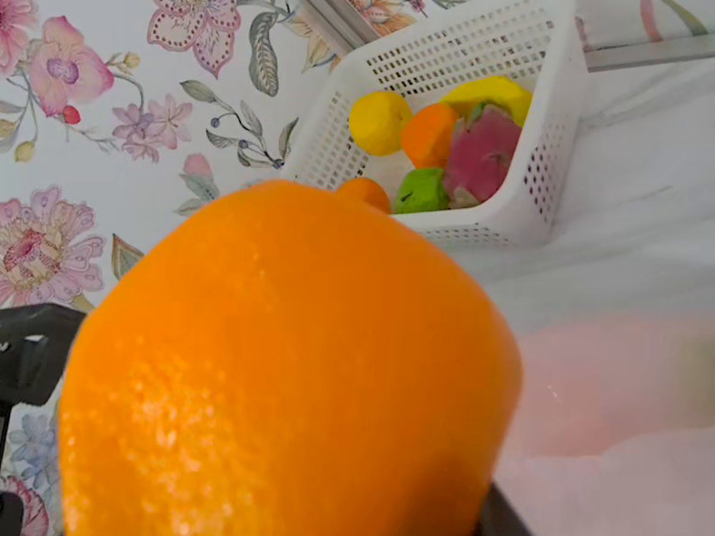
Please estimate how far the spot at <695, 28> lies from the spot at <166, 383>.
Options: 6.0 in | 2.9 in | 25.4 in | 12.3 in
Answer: 25.4 in
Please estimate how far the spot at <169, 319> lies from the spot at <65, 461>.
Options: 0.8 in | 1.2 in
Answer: 0.8 in
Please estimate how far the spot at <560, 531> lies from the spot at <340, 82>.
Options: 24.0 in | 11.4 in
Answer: 24.0 in
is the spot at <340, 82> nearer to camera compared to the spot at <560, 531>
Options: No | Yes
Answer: No
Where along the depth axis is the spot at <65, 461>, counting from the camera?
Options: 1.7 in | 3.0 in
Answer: 3.0 in
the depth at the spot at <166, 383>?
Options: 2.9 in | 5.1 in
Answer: 2.9 in
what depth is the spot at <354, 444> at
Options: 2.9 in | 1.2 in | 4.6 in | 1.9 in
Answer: 2.9 in
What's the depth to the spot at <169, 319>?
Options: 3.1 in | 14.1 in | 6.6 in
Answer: 3.1 in
